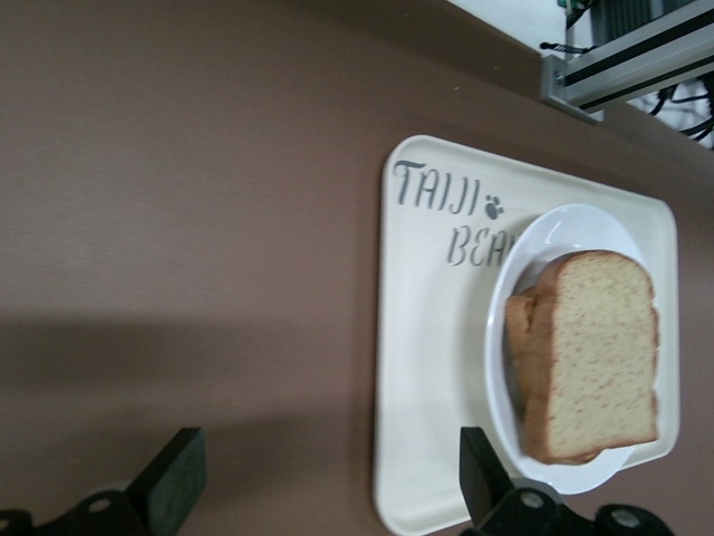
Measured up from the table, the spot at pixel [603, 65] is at 4.3 centimeters.
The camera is 23.8 centimeters above the table.
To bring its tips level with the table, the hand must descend 8.9 centimeters.
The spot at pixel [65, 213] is 0.0 centimeters above the table.
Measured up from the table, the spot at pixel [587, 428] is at 5.9 centimeters.
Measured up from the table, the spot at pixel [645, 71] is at 7.2 centimeters.
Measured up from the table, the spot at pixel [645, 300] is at 7.1 centimeters.
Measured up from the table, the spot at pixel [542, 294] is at 4.7 centimeters.
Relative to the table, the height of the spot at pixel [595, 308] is 6.3 centimeters.
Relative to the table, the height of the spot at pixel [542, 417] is 5.0 centimeters.
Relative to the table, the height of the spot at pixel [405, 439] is 0.0 centimeters.
